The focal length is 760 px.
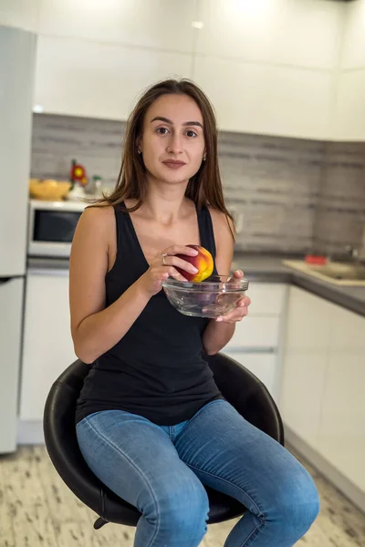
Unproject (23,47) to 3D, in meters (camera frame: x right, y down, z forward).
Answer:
(-0.60, -0.85, 2.86)

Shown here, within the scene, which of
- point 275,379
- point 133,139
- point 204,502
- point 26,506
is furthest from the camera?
point 275,379

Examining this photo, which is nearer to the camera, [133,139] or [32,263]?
[133,139]

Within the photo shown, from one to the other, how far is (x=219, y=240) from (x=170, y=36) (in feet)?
5.33

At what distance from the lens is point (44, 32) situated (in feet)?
10.2

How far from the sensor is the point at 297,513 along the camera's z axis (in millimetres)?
1518

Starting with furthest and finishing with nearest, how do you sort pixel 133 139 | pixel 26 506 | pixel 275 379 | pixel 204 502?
pixel 275 379 > pixel 26 506 > pixel 133 139 > pixel 204 502

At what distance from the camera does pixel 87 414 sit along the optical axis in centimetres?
168

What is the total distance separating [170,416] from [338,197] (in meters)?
2.36

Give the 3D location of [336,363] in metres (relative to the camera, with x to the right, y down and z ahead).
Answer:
(0.61, 0.36, 3.01)

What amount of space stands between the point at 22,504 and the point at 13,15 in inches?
75.5

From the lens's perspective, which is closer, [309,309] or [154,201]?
[154,201]

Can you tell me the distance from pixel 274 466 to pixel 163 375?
33 centimetres

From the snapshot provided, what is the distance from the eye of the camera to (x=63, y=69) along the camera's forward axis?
125 inches

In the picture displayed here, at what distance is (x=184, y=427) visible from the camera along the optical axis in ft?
5.67

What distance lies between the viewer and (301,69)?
3.45 meters

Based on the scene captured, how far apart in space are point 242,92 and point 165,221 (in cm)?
169

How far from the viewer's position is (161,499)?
4.73ft

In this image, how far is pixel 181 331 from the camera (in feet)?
5.80

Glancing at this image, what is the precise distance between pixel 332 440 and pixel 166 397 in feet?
4.99

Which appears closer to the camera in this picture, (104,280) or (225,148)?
(104,280)

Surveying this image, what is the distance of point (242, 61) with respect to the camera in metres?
3.36

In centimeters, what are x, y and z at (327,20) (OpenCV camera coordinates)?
(66, -115, 343)
